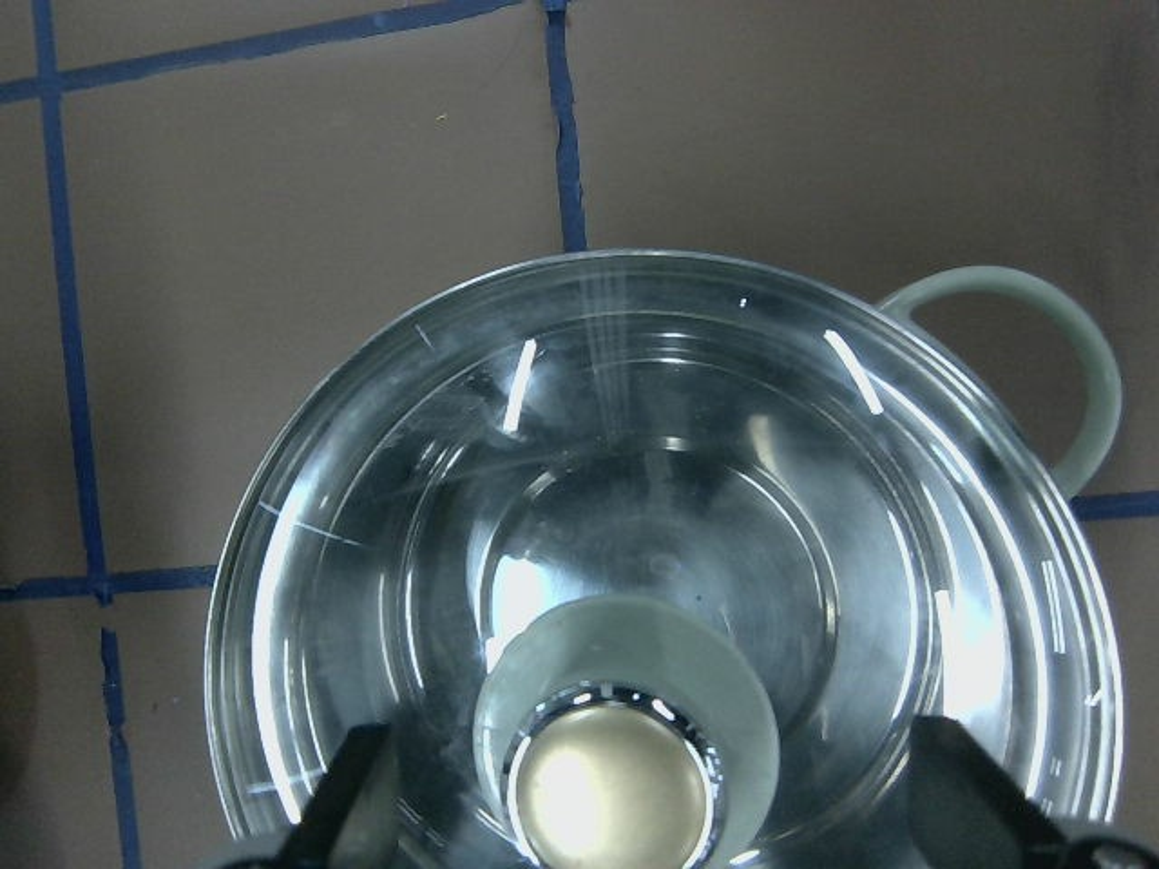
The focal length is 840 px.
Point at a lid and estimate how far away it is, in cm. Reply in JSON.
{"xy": [786, 511], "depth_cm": 30.6}
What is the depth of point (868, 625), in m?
0.30
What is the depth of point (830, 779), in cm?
30.1
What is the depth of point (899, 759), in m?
0.29
